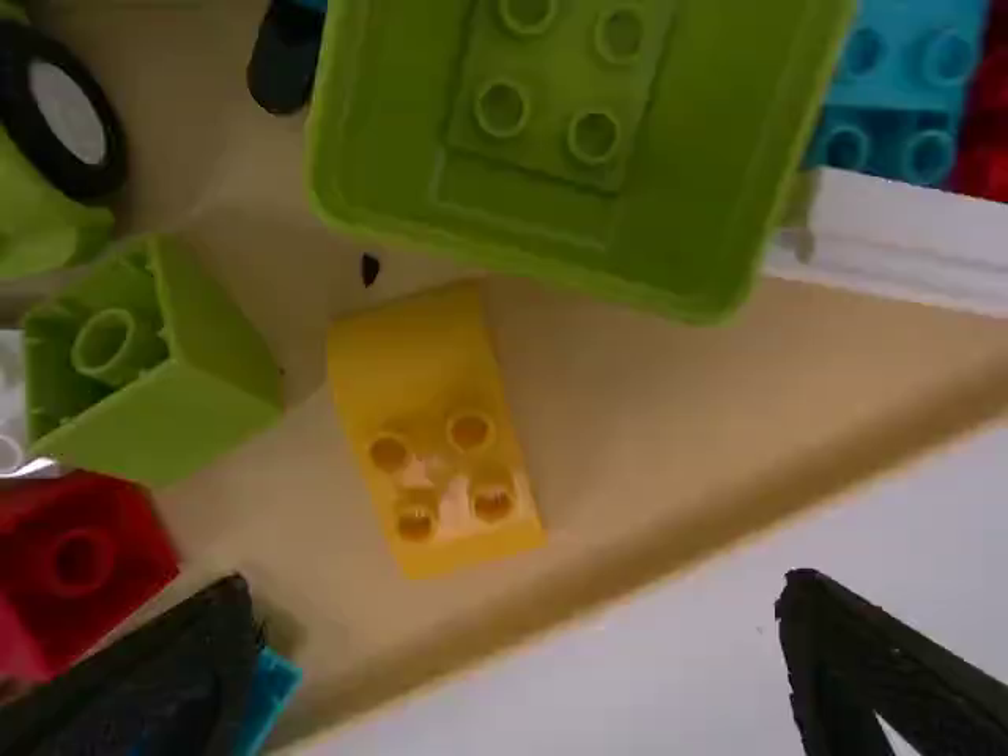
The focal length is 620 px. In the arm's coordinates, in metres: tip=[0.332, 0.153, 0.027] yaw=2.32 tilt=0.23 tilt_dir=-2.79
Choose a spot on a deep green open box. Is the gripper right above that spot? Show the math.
Deep green open box: at (583, 142)
Going straight down, the gripper lands at: (505, 511)
Error right in the image ≈ 0.014 m
Error up in the image ≈ 0.071 m
Image right, in the arm's axes = (cos(yaw), sin(yaw)) = (cos(2.32), sin(2.32)) = (-0.681, 0.732)
Image up, in the arm's axes = (-sin(yaw), cos(yaw)) = (-0.732, -0.681)
Move = error right × image right + error up × image up = 0.014 × (-0.681, 0.732) + 0.071 × (-0.732, -0.681) = (-0.062, -0.038) m
New position = tip + move = (0.332, 0.153) + (-0.062, -0.038) = (0.270, 0.115) m
Distance to move = √((-0.062)² + (-0.038)²) = 0.073 m
Lined up (within 0.02 m)? 0.073 ≥ 0.02, so no
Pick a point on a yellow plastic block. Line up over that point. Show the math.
Yellow plastic block: at (440, 433)
Going straight down, the gripper lands at: (505, 511)
Error right in the image ≈ -0.013 m
Error up in the image ≈ 0.017 m
Image right, in the arm's axes = (cos(yaw), sin(yaw)) = (cos(2.32), sin(2.32)) = (-0.681, 0.732)
Image up, in the arm's axes = (-sin(yaw), cos(yaw)) = (-0.732, -0.681)
Move = error right × image right + error up × image up = -0.013 × (-0.681, 0.732) + 0.017 × (-0.732, -0.681) = (-0.004, -0.021) m
New position = tip + move = (0.332, 0.153) + (-0.004, -0.021) = (0.328, 0.132) m
Distance to move = √((-0.004)² + (-0.021)²) = 0.021 m
Already lined up (within 0.02 m)? 0.021 ≥ 0.02, so no
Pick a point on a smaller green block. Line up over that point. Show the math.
Smaller green block: at (181, 355)
Going straight down, the gripper lands at: (505, 511)
Error right in the image ≈ -0.054 m
Error up in the image ≈ 0.037 m
Image right, in the arm's axes = (cos(yaw), sin(yaw)) = (cos(2.32), sin(2.32)) = (-0.681, 0.732)
Image up, in the arm's axes = (-sin(yaw), cos(yaw)) = (-0.732, -0.681)
Move = error right × image right + error up × image up = -0.054 × (-0.681, 0.732) + 0.037 × (-0.732, -0.681) = (0.010, -0.065) m
New position = tip + move = (0.332, 0.153) + (0.010, -0.065) = (0.342, 0.088) m
Distance to move = √(0.010² + (-0.065)²) = 0.066 m
Already lined up (within 0.02 m)? 0.066 ≥ 0.02, so no
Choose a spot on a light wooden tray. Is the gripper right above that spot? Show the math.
Light wooden tray: at (679, 427)
Going straight down, the gripper lands at: (505, 511)
Error right in the image ≈ 0.044 m
Error up in the image ≈ 0.010 m
Image right, in the arm's axes = (cos(yaw), sin(yaw)) = (cos(2.32), sin(2.32)) = (-0.681, 0.732)
Image up, in the arm's axes = (-sin(yaw), cos(yaw)) = (-0.732, -0.681)
Move = error right × image right + error up × image up = 0.044 × (-0.681, 0.732) + 0.010 × (-0.732, -0.681) = (-0.037, 0.025) m
New position = tip + move = (0.332, 0.153) + (-0.037, 0.025) = (0.295, 0.178) m
Distance to move = √((-0.037)² + 0.025²) = 0.045 m
Lined up (within 0.02 m)? 0.045 ≥ 0.02, so no
